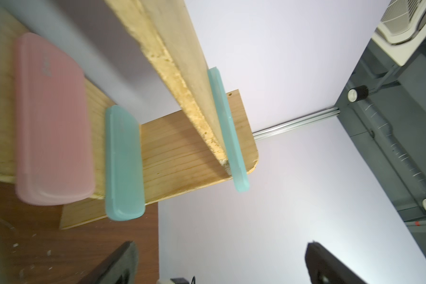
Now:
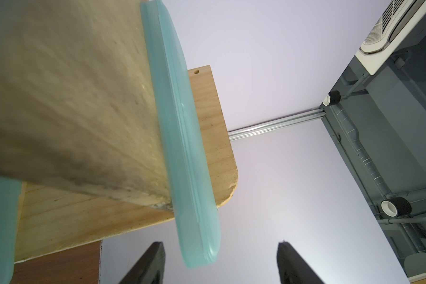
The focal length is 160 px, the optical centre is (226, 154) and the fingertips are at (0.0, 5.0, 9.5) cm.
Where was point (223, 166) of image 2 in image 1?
[249, 150]
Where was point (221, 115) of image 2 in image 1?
[247, 120]
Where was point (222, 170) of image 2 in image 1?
[248, 152]
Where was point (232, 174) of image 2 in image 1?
[255, 154]
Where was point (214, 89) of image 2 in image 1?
[242, 104]
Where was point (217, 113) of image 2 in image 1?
[244, 119]
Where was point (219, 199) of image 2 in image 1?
[248, 168]
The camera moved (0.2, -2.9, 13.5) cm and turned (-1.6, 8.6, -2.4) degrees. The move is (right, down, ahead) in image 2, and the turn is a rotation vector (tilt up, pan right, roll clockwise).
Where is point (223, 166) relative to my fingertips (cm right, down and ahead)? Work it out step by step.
In image 1: (249, 150)
Lens distortion: small
With the camera's turn undone = (249, 150) rotated by (1.6, -8.6, 2.4) degrees = (225, 146)
Parallax in y = 146 − 166 = -20 px
Pixels from centre = 146 − 154 = -8 px
Depth = (focal length × move down − pixels from centre × move ahead) / parallax = (160 × (-2.9) − (-8) × 13.5) / (-20) = (-464 − (-108)) / (-20) = -356 / (-20) = 17.8 cm
Right of the camera = (x − centre x) × depth / focal length = (223 − 226) × 17.8 / 160 = -0.3 cm
Down from the camera = (y − centre y) × depth / focal length = (166 − 154) × 17.8 / 160 = 1.3 cm
Offset = (right, down, depth) − fingertips = (-0.3, 1.3, 17.8) − (0.0, 5.0, 9.5) = (-0.3, -3.7, 8.3) cm
Between the fingers? no
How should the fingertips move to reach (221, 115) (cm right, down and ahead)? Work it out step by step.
In image 1: (247, 120)
Lens distortion: small
With the camera's turn undone = (247, 120) rotated by (1.6, -8.6, 2.4) degrees = (224, 116)
Parallax in x = 224 − 221 = 3 px, too small to triangulate
Estimated depth ≈ 21.3 cm
Right of the camera ≈ -0.7 cm
Down from the camera ≈ -4.9 cm
Offset = (right, down, depth) − fingertips = (-0.7, -4.9, 21.3) − (0.0, 5.0, 9.5) = (-0.7, -9.9, 11.8) cm
Between the fingers? no
